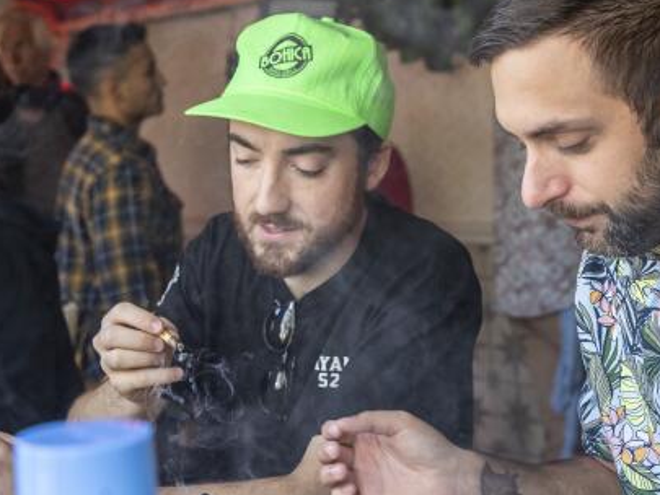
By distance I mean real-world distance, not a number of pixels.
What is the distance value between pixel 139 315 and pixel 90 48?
46 centimetres

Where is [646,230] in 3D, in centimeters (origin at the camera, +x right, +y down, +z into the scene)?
(37, -2, 165)

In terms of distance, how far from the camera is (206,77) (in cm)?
204

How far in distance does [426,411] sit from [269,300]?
0.27 m

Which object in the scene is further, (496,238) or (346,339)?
(496,238)

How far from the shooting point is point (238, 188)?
195 centimetres

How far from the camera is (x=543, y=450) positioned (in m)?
2.92

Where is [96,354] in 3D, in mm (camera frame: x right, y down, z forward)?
(-347, 159, 2045)

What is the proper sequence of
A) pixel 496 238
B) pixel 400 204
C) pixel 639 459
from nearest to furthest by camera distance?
pixel 639 459 < pixel 400 204 < pixel 496 238

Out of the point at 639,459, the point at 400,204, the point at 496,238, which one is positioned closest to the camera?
the point at 639,459

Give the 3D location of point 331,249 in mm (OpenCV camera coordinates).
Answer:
(2, 3, 1925)

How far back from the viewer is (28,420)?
212 cm

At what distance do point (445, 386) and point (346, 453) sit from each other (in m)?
0.27

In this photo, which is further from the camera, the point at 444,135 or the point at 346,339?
the point at 444,135

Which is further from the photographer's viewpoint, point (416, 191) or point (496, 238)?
point (496, 238)

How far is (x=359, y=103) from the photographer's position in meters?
1.96

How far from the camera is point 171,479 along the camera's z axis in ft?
6.27

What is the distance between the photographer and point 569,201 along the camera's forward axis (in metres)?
1.66

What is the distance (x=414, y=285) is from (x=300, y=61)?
1.19ft

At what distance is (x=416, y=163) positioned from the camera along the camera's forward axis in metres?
2.17

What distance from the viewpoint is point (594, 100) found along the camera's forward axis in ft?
5.27

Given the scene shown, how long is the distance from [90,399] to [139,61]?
0.53m

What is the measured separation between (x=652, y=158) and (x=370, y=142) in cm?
48
